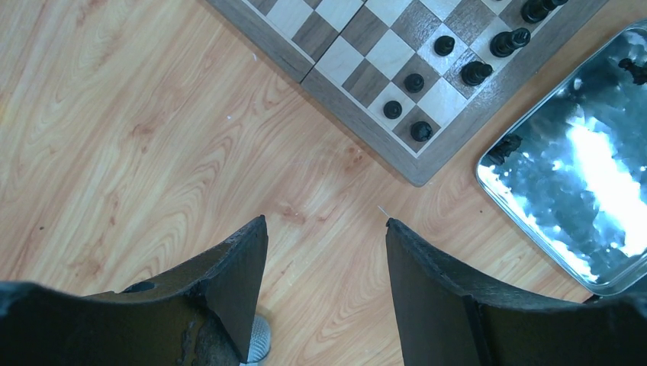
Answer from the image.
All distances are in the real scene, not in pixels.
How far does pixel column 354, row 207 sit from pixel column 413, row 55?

They're about 15.2cm apart.

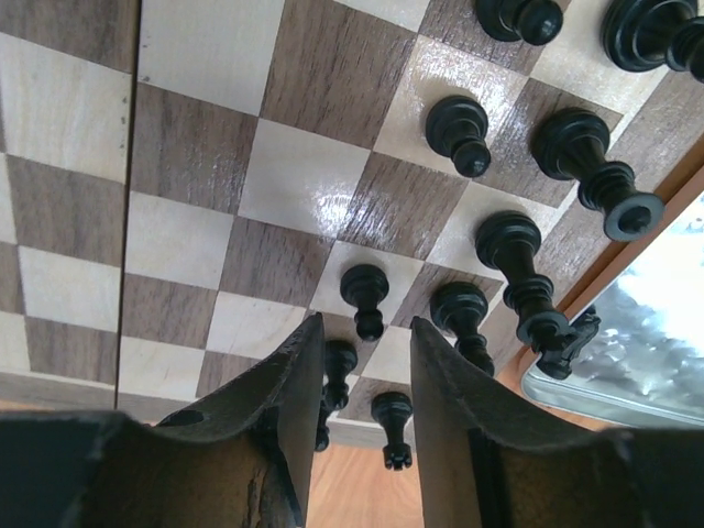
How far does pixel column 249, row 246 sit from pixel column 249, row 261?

They're about 0.6cm apart.

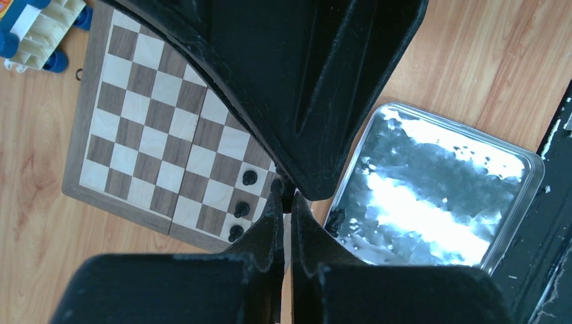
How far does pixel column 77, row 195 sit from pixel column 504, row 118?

They're about 48.7cm apart.

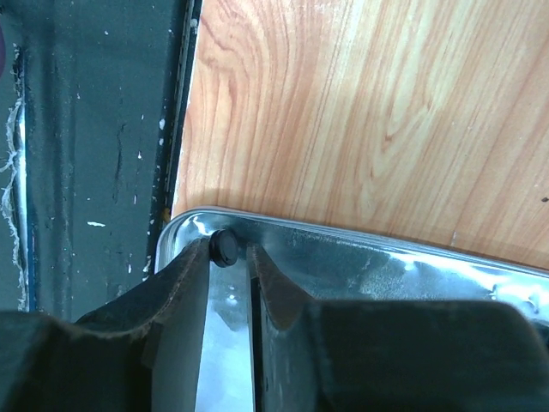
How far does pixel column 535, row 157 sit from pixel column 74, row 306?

They're about 21.7cm apart.

